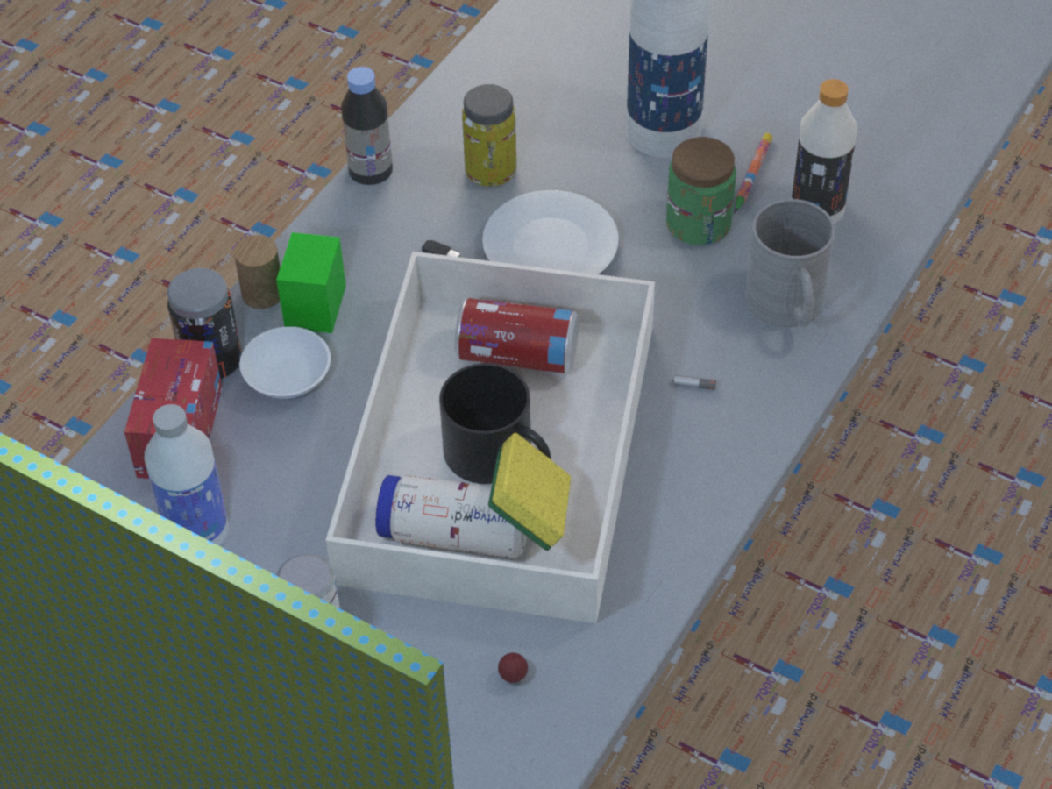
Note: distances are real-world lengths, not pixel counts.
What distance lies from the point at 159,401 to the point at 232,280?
1234 mm

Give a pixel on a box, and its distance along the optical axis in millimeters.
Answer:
(175, 383), 2005 millimeters

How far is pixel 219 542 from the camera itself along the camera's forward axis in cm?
197.0

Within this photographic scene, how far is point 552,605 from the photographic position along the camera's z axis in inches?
74.71

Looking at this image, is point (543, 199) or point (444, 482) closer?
point (444, 482)

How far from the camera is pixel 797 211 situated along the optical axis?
2122 millimetres

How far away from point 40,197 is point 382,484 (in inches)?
63.20

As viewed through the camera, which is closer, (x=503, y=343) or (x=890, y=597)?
(x=503, y=343)

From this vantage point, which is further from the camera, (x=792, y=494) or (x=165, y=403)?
(x=792, y=494)

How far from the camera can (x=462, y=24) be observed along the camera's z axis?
3.60 m

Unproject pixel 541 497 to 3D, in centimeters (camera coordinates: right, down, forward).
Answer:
(1.5, 9.8, 189.0)

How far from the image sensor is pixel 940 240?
2252 millimetres

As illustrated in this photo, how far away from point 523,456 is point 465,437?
0.07m

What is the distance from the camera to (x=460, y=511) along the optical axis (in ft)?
6.28

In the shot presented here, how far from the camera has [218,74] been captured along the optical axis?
3520 mm

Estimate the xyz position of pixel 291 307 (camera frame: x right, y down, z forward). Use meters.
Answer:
(-0.250, -0.093, 2.124)

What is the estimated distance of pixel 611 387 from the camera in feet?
6.86

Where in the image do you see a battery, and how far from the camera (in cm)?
[694, 382], 208.4 cm

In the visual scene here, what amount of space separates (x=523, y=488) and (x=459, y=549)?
0.10 metres
